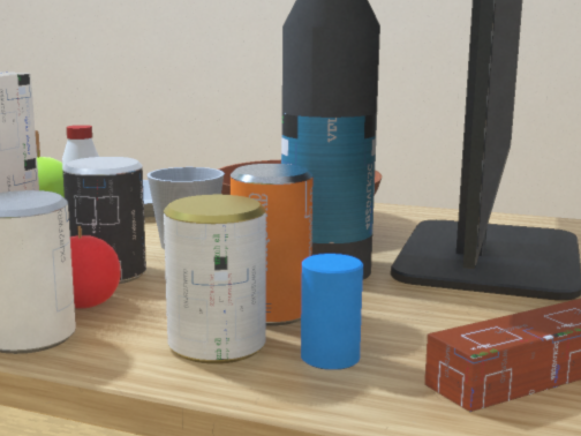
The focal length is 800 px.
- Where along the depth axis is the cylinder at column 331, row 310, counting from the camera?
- Around 55.2 centimeters.
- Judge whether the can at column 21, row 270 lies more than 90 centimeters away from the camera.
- No.
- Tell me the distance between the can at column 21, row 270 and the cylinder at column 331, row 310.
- Around 22.3 centimeters.
